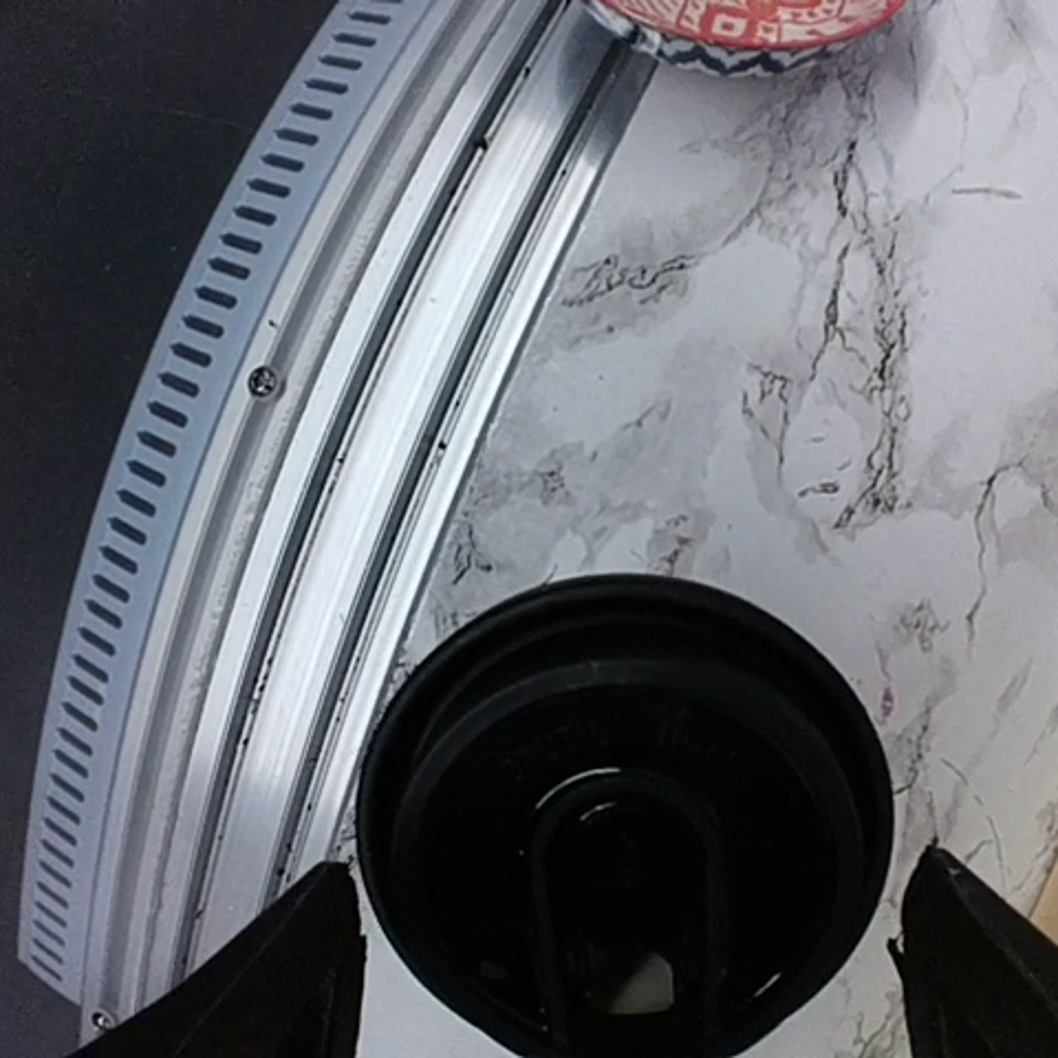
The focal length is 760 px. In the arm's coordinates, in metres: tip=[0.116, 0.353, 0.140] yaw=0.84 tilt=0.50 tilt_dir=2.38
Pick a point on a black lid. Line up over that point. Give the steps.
Black lid: pixel (627, 803)
Where the gripper would land: (633, 899)
Error right in the picture ≈ -0.001 m
Error up in the picture ≈ 0.015 m
Picture right, in the arm's axes = (cos(yaw), sin(yaw)) = (cos(0.84), sin(0.84)) = (0.667, 0.745)
Picture up, in the arm's axes = (-sin(yaw), cos(yaw)) = (-0.745, 0.667)
Move = error right · picture right + error up · picture up = -0.001 · (0.667, 0.745) + 0.015 · (-0.745, 0.667) = (-0.012, 0.009) m
Target = tip + move = (0.116, 0.353) + (-0.012, 0.009) = (0.104, 0.362) m
Distance to move = √((-0.012)² + 0.009²) = 0.015 m
Already lined up (within 0.02 m)? 0.015 < 0.02, so yes
